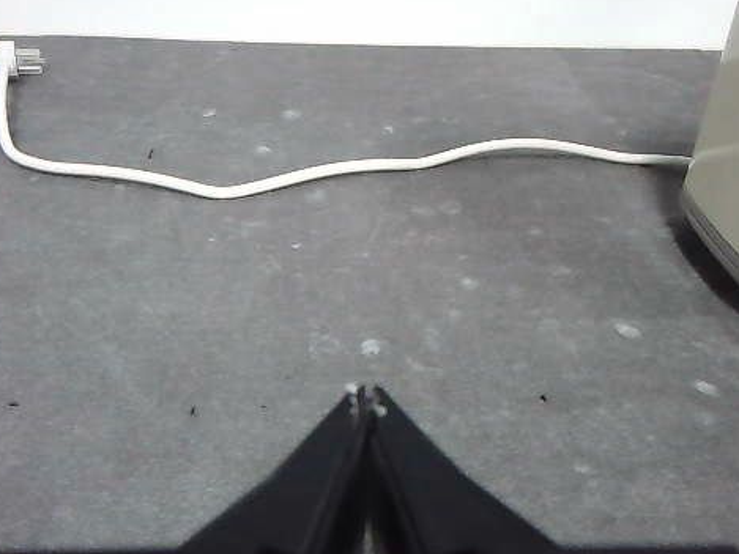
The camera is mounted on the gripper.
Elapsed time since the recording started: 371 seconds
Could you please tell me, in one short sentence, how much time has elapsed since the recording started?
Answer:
371 seconds have elapsed since the recording started.
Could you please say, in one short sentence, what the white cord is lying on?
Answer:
The white cord is lying on a grey surface.
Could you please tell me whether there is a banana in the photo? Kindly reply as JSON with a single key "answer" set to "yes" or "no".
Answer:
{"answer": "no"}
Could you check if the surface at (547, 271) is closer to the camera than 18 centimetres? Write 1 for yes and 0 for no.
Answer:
0
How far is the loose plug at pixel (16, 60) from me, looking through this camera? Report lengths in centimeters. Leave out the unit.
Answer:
59.2
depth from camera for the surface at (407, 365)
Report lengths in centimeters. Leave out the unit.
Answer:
31.9
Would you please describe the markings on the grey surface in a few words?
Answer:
Scattered pale spots and small dark specks
